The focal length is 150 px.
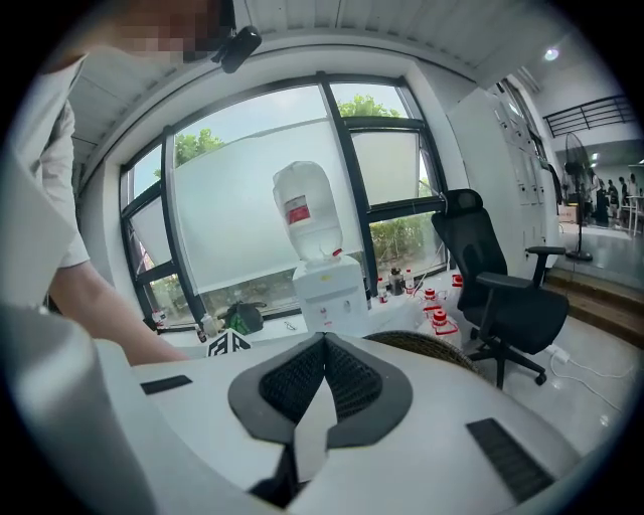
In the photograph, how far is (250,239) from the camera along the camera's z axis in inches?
47.70

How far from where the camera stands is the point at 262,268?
4.127ft

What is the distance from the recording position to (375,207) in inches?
46.72

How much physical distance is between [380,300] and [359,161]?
1.197m

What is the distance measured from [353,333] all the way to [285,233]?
906mm

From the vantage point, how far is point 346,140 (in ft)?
3.464

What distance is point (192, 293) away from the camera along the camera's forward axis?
1.159 m

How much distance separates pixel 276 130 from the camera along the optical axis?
3.529 feet

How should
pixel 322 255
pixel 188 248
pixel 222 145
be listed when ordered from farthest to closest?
pixel 188 248
pixel 222 145
pixel 322 255

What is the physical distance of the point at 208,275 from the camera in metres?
1.230

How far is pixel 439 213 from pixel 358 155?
0.866m

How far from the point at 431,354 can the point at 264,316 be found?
1276mm

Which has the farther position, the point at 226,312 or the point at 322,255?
the point at 226,312

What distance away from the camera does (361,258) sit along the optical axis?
1295 millimetres

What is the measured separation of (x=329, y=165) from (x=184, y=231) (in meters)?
1.485

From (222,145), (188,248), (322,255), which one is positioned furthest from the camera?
(188,248)

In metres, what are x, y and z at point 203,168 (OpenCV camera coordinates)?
(-1.126, -0.829, 1.073)

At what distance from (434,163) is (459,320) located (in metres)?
1.418

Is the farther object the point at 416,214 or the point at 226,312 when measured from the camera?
the point at 416,214

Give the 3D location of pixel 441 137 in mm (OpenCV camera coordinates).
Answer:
(1109, -1146, 1004)

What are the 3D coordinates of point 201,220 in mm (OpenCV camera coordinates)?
(-1125, -335, 1150)

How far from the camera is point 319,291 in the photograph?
644mm

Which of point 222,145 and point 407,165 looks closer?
point 222,145

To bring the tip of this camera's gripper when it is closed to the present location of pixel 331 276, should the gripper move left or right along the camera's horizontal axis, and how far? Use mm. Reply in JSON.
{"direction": "right", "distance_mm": 36}

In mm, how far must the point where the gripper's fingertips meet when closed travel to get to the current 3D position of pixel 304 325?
1085

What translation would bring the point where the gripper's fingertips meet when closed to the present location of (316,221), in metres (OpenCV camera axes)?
(-0.028, -0.205, 0.532)

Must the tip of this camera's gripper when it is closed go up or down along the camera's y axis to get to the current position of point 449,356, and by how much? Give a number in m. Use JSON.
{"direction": "down", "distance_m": 0.187}
